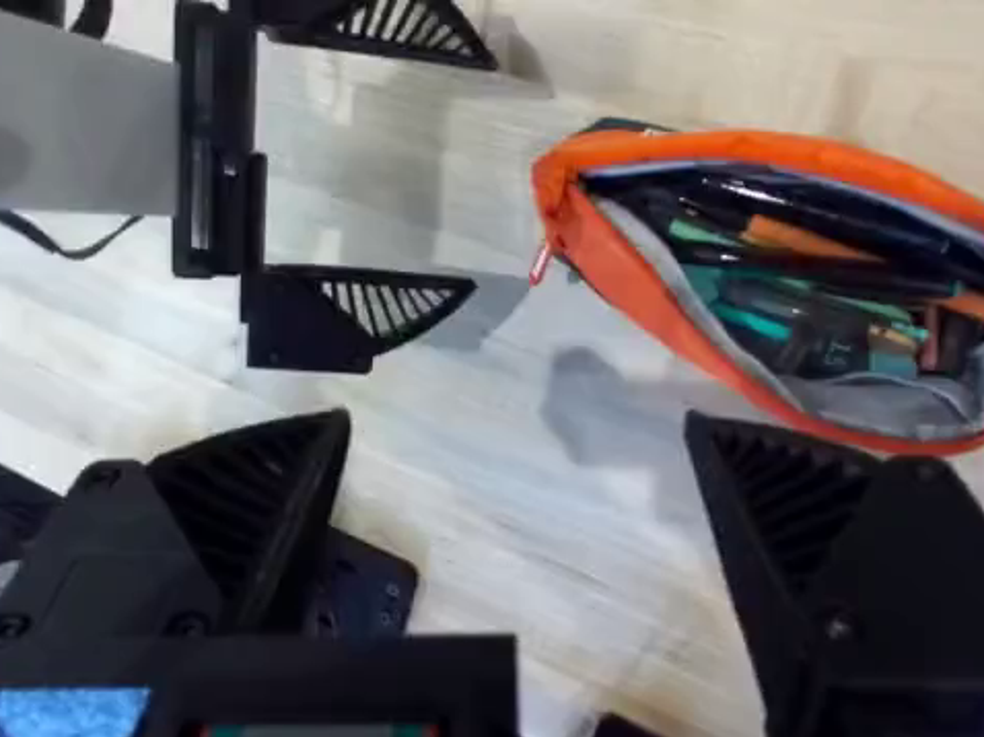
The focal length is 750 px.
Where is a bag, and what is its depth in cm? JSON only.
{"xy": [805, 268], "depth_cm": 33.1}
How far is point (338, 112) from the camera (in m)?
0.44
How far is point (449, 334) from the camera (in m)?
0.43
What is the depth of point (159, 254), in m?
0.50
